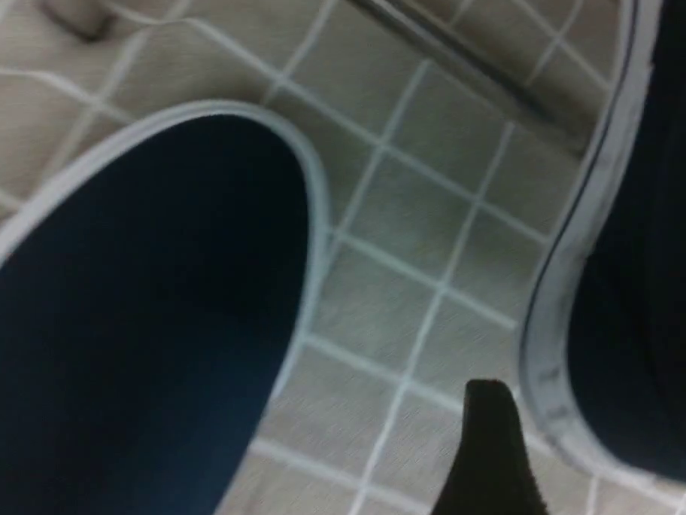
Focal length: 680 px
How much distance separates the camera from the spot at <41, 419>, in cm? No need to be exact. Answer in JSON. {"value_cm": 21}
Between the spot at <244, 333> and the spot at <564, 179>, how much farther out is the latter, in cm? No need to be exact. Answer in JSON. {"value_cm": 5}
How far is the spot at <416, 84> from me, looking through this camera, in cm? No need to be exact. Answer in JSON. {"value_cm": 26}
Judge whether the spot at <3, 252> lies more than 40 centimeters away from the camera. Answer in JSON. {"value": false}
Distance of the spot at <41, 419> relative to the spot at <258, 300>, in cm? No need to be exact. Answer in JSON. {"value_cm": 7}
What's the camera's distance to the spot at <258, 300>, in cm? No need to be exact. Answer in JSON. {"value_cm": 24}
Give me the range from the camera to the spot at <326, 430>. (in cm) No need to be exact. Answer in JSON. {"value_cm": 24}
